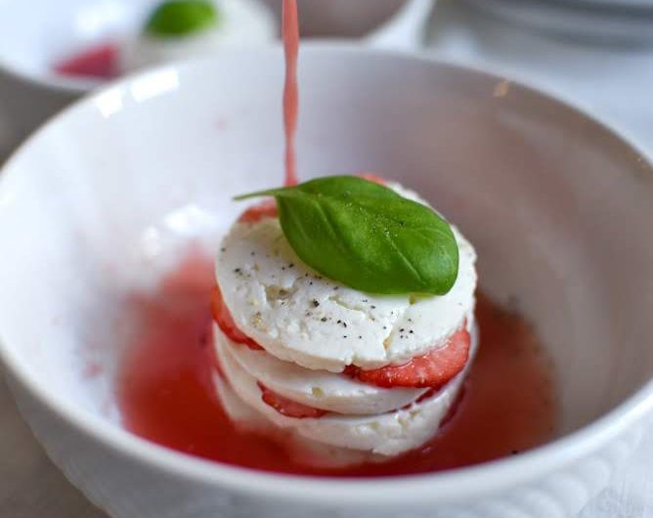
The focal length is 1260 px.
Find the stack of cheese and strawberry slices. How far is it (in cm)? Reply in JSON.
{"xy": [344, 316], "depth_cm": 27.8}
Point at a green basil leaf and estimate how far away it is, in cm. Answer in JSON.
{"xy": [367, 235], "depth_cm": 27.5}
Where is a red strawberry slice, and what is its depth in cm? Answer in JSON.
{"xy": [421, 366], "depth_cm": 28.2}
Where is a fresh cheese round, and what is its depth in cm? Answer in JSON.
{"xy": [353, 426], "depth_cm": 28.6}
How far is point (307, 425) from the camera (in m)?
0.289
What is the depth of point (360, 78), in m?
0.358
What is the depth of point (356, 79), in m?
0.358
